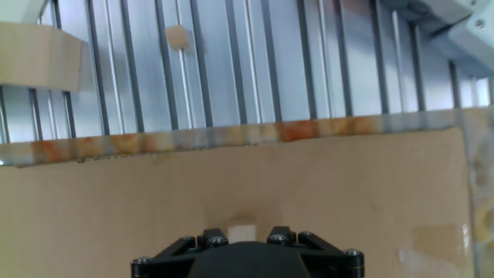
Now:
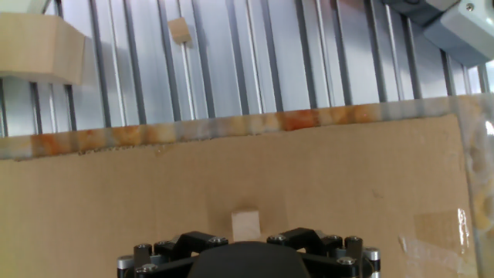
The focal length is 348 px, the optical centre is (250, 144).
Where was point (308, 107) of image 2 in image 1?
[307, 116]
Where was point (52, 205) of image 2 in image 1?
[53, 210]
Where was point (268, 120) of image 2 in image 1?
[267, 130]
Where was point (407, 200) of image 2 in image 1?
[406, 213]
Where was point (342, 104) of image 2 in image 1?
[342, 114]
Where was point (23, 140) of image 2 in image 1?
[24, 146]
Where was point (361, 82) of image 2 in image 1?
[363, 91]
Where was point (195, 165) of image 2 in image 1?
[192, 174]
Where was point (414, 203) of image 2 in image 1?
[413, 216]
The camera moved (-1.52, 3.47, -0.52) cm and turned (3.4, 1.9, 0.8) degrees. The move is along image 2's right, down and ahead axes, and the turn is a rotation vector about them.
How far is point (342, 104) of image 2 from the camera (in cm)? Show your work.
In image 1: (342, 114)
Lens distortion: small
With the camera's turn undone = (342, 114) rotated by (-3.4, -1.9, -0.8) degrees = (329, 134)
Parallax in y = 134 - 104 = 30 px
Pixels from centre = 134 - 144 = -10 px
Depth = (focal length * move down - pixels from centre * move ahead) / parallax = (348 * 3.47 - (-10) * (-0.52)) / 30 = (1207.56 - 5.2) / 30 = 1202.36 / 30 = 40.1 cm
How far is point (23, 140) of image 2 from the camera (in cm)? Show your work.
In image 1: (24, 146)
Lens distortion: small
With the camera's turn undone = (24, 146) rotated by (-3.4, -1.9, -0.8) degrees = (7, 170)
Parallax in y = 170 - 140 = 30 px
Pixels from centre = 170 - 144 = 26 px
Depth = (focal length * move down - pixels from centre * move ahead) / parallax = (348 * 3.47 - 26 * (-0.52)) / 30 = (1207.56 - (-13.52)) / 30 = 1221.08 / 30 = 40.7 cm
